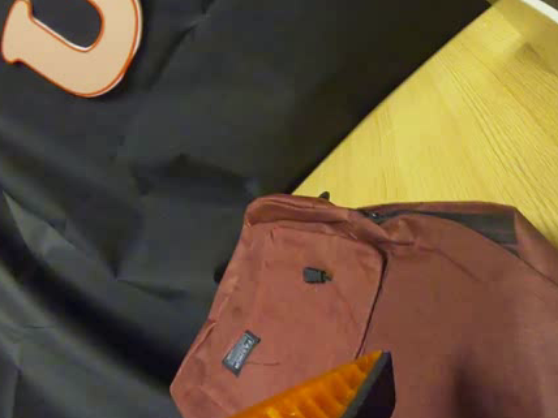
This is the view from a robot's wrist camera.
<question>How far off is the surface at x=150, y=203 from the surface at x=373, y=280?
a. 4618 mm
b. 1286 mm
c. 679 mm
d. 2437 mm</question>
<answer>c.</answer>
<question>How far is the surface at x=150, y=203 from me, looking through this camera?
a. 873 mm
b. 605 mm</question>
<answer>a.</answer>
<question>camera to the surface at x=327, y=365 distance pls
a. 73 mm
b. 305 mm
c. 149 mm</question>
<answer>b.</answer>
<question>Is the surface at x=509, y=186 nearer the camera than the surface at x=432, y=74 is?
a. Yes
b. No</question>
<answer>a.</answer>
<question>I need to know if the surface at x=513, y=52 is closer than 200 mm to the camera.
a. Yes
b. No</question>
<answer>b.</answer>
